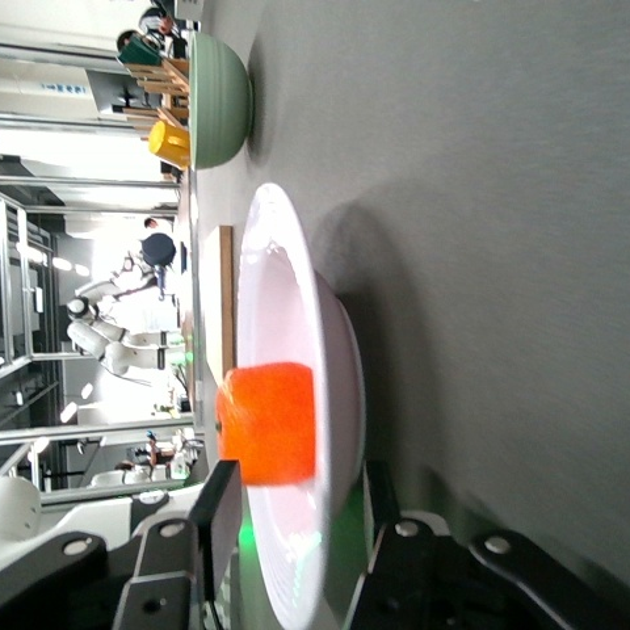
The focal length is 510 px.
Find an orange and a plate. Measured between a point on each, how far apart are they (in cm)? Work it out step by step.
Orange: pixel (264, 400), depth: about 21.9 cm
Plate: pixel (290, 315), depth: about 30.2 cm
Gap across the image: about 3.7 cm
Depth gap = 30.2 - 21.9 = 8.3 cm
Distance = sqrt(gap across the image^2 + depth gap^2) = sqrt(3.7^2 + 8.3^2) = 9.1 cm
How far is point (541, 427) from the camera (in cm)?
11.9
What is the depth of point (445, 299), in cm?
15.9
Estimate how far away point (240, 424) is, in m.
0.215
